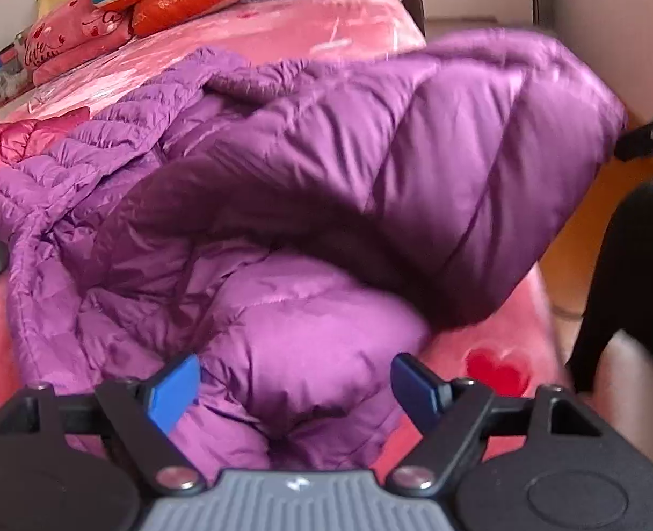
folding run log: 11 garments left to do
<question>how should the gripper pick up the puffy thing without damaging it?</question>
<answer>Pinch a fold of the fabric gently and lift slowly so it doesn't snag or tear.</answer>
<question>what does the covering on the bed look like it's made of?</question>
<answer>It looks like a smooth, shiny fabric, maybe satin or something plasticky.</answer>
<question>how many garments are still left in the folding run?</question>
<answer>11 garments</answer>
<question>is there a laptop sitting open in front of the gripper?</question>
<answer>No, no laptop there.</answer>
<question>The pink bed at pixel (332,35) — depth? Use a full sentence.</question>
<answer>From the lens, the pink bed at pixel (332,35) is about 0.717 meters away.</answer>
